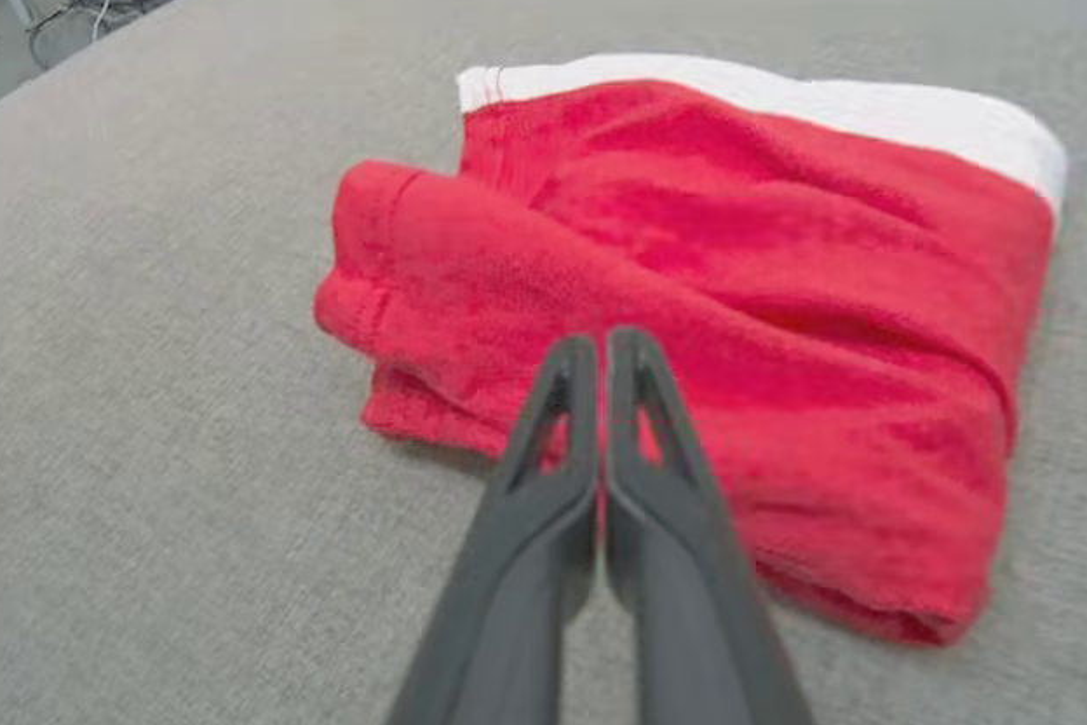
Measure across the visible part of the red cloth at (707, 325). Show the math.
True span ≈ 16.2 cm
Edges: (333, 255), (1018, 383)
Apparent span = √((1018 − 333)² + (383 − 255)²) = 697 px
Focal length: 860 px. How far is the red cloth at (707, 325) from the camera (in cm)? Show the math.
Depth = focal length × true span ÷ apparent span = 860 × 16.2 ÷ 697 = 20.0 cm
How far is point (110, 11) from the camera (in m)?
1.56
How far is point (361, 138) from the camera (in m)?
0.37
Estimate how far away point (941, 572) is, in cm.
15.2
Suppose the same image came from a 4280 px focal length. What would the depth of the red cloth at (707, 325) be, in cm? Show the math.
Depth = focal length × true span ÷ apparent span = 4280 × 16.2 ÷ 697 = 99.5 cm
